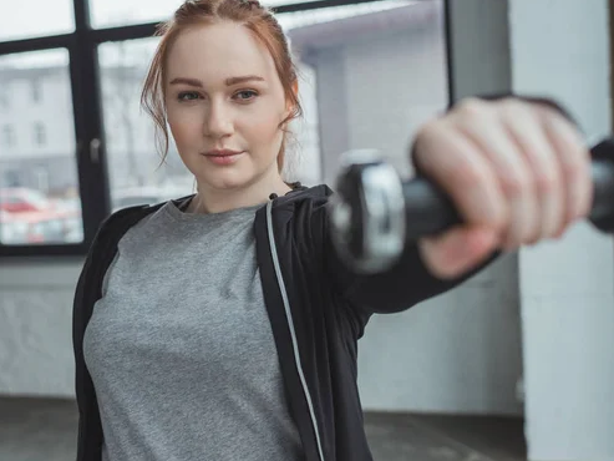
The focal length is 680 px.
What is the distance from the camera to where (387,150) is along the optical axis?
3212 millimetres

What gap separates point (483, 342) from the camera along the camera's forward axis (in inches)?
121

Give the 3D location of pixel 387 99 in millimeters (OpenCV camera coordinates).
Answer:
(380, -616, 3185)

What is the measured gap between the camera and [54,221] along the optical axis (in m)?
3.95

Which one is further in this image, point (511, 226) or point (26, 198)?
point (26, 198)

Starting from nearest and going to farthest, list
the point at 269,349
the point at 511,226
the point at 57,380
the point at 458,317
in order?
1. the point at 511,226
2. the point at 269,349
3. the point at 458,317
4. the point at 57,380

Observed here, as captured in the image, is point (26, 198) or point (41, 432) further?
point (26, 198)

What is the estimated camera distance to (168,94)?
0.88m

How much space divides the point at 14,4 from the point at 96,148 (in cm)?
97

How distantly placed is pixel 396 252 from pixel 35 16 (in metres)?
3.98

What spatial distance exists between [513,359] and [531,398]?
0.50 m

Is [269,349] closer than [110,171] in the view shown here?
Yes

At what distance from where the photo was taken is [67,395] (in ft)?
12.4

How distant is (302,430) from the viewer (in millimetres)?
753

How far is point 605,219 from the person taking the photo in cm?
42

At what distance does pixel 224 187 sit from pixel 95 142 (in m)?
3.08

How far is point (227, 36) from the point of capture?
85cm

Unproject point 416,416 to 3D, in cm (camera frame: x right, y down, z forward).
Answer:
(51, 87, 318)

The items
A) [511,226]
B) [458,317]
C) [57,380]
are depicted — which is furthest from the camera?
[57,380]

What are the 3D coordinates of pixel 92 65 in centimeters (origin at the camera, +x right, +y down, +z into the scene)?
(-115, -89, 372)

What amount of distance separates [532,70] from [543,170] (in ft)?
7.35

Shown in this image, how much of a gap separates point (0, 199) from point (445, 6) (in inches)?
110

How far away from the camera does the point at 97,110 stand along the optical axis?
373cm
